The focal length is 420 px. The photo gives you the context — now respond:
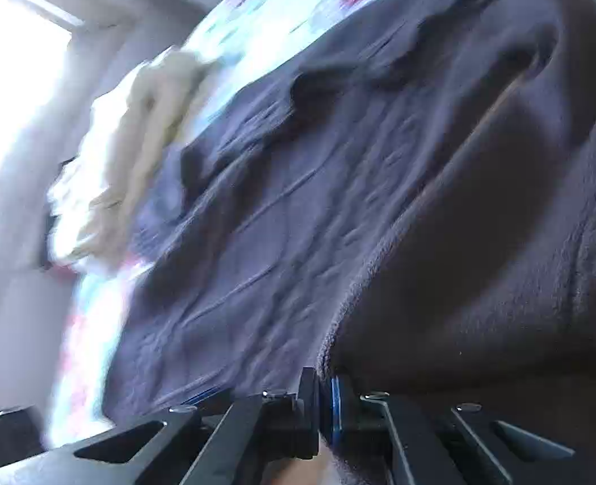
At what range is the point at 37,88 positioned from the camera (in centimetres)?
116.5

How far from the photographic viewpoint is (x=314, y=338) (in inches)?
11.93

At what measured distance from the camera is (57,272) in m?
1.162

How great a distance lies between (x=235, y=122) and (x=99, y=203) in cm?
34.9

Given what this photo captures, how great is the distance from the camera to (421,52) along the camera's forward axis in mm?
334

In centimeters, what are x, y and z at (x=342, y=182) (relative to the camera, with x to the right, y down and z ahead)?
(3.6, -5.0, 34.5)

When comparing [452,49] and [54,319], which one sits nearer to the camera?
[452,49]

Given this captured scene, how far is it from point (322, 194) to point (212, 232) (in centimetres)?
16.9

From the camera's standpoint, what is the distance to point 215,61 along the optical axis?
2.635 feet

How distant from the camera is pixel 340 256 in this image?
12.44 inches

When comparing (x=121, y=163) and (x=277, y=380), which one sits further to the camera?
(x=121, y=163)

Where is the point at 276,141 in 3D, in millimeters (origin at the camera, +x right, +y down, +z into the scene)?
(-23, -109, 447)

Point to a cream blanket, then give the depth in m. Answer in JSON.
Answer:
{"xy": [127, 155], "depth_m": 0.735}

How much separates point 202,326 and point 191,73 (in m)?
0.587

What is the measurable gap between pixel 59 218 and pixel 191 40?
0.617 metres

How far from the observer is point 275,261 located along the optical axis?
37.0cm

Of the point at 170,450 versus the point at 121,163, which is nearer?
the point at 170,450

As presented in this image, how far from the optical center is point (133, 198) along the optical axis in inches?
29.08
